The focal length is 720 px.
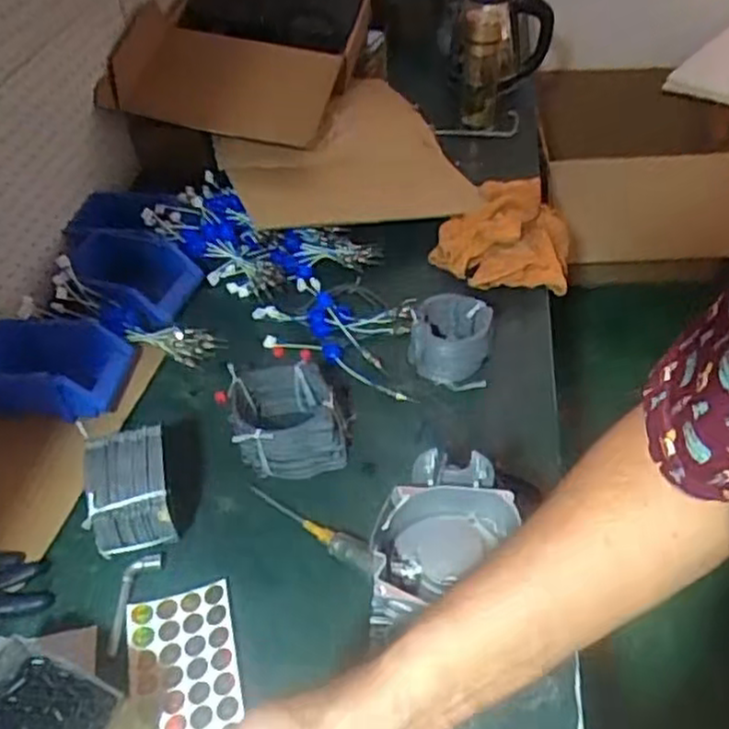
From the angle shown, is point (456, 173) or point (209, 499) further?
point (456, 173)

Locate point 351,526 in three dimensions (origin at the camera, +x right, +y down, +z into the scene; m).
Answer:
(-0.015, 0.186, 0.824)

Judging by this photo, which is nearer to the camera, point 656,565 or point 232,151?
point 656,565

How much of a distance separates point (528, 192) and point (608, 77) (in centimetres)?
134.7

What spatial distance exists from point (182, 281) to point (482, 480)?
0.684 m

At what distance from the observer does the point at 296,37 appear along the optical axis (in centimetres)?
144.3

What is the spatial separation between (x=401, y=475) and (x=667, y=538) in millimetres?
514

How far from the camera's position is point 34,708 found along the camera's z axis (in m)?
0.619

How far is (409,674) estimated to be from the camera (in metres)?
0.371

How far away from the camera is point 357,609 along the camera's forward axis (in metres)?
0.751

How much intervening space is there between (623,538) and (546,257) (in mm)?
769

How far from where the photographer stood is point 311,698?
1.260ft

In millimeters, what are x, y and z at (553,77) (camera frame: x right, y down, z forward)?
(580, -880, 2208)

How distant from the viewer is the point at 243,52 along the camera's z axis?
1330 mm

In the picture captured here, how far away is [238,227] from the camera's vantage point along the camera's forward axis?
114.1 centimetres

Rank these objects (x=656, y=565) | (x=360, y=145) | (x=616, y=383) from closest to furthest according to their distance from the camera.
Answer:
1. (x=656, y=565)
2. (x=360, y=145)
3. (x=616, y=383)

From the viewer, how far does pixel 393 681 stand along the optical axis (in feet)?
1.216

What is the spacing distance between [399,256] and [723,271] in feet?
4.300

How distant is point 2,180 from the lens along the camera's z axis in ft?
3.082

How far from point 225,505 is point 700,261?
5.585ft

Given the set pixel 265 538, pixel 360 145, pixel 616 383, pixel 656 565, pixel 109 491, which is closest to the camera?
pixel 656 565

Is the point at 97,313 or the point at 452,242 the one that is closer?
the point at 97,313

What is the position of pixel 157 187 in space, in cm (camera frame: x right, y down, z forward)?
(-34.2, -29.3, 119.2)
